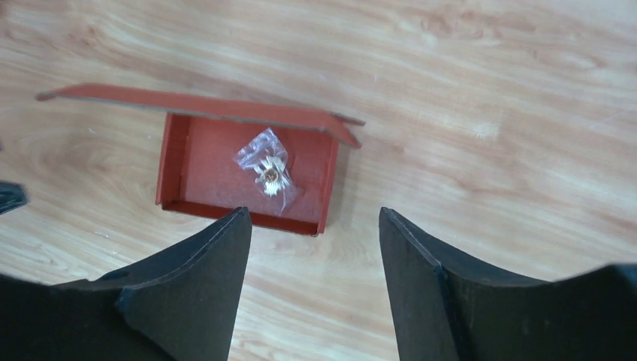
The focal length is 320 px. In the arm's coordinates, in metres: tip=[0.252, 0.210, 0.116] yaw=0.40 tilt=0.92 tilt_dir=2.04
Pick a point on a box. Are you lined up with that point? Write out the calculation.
Box: pixel (206, 187)
Spot straight below the gripper: (320, 207)
Gap right in the image ≈ -0.093 m
Gap up in the image ≈ 0.016 m
Image right, in the arm's axes = (cos(yaw), sin(yaw)) = (cos(0.40), sin(0.40)) = (0.921, 0.389)
Image up, in the arm's axes = (-sin(yaw), cos(yaw)) = (-0.389, 0.921)
Move = gap right * image right + gap up * image up = -0.093 * (0.921, 0.389) + 0.016 * (-0.389, 0.921) = (-0.092, -0.021) m
New position = tip + move = (0.252, 0.210) + (-0.092, -0.021) = (0.160, 0.189) m
Length of the move = sqrt((-0.092)^2 + (-0.021)^2) = 0.094 m
Lined up (within 0.02 m)? 0.094 >= 0.02, so no
